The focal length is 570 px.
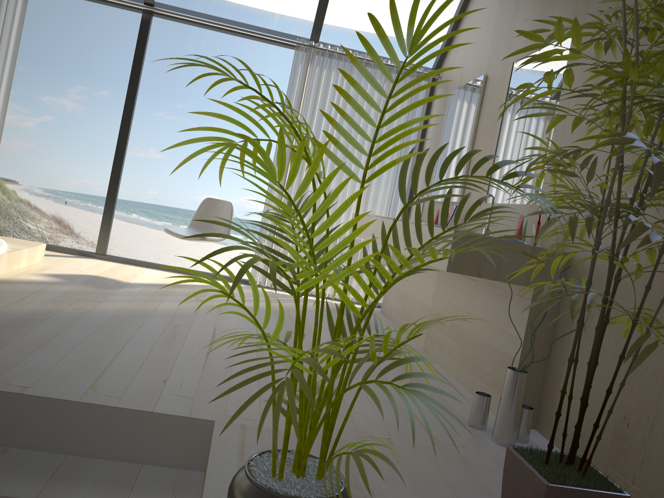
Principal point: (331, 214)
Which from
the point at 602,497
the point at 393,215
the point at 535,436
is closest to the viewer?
the point at 602,497

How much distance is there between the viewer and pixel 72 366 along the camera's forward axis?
214 cm

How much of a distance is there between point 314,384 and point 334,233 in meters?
0.31

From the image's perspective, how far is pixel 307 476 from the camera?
3.87 feet

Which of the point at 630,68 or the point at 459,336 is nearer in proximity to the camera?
the point at 630,68

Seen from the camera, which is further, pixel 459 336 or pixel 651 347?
pixel 459 336

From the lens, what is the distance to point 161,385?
2118 mm

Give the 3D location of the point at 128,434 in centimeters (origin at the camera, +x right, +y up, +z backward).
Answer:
(-65, -71, -185)

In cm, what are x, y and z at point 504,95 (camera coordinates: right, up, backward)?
(105, 73, -350)

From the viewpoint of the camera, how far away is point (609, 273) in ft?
4.33

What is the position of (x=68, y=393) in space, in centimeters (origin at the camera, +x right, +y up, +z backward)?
(-86, -59, -188)

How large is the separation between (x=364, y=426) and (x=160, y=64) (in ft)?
45.3

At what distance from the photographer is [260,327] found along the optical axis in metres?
1.14

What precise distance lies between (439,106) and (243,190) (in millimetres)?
10707

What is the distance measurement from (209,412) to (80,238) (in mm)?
13341

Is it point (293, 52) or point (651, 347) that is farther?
point (293, 52)

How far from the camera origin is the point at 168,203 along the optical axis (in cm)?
1467

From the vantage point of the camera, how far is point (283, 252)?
4.83m

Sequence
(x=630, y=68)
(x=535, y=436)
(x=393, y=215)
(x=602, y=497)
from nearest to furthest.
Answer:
(x=630, y=68) → (x=602, y=497) → (x=535, y=436) → (x=393, y=215)

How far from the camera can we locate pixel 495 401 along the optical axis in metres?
2.59

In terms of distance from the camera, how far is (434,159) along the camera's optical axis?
1246 millimetres

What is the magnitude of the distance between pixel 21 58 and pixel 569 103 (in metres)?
13.3

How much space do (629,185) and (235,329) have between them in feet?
6.91
